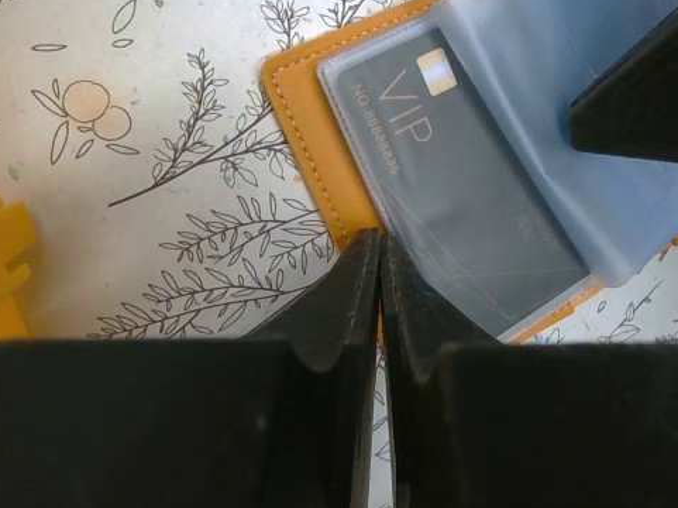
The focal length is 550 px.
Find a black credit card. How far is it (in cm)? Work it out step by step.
Location: (450, 188)
Edge pixels: (363, 47), (528, 315)
Size in pixels = √((528 − 363)² + (315 − 47)²) = 315 px
True size ≈ 9.0 cm
Distance from the camera = focal length × true size ÷ size in pixels = 550 × 9.0 ÷ 315 = 15.7 cm
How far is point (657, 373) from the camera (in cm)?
3.3
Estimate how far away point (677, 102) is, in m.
0.128
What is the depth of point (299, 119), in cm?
14.3
